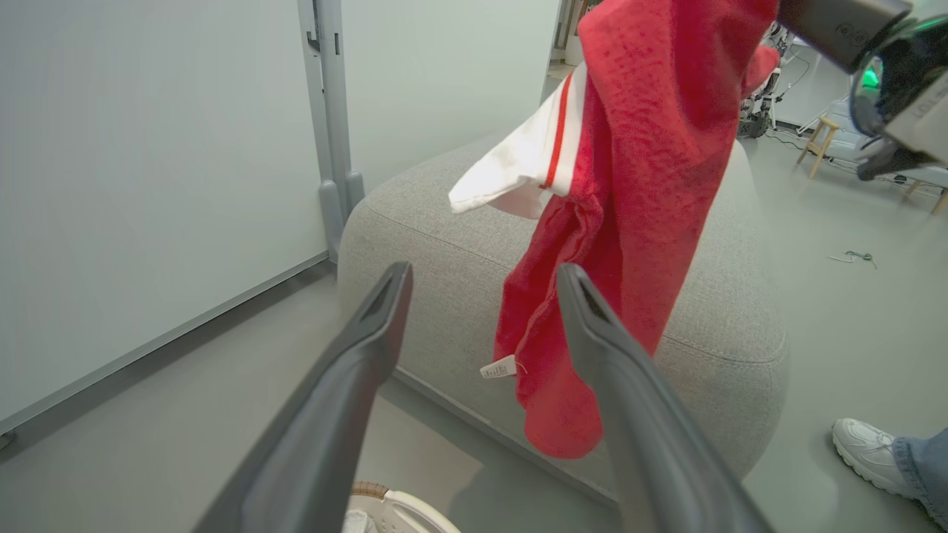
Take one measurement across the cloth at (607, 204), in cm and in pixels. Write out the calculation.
True span ≈ 10.5 cm
Opposite edges: (488, 153), (697, 242)
Span in the image = √((697 − 488)² + (242 − 153)²) = 227 px
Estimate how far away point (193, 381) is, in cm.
58.7
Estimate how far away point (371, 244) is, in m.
0.461
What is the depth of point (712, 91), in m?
0.140
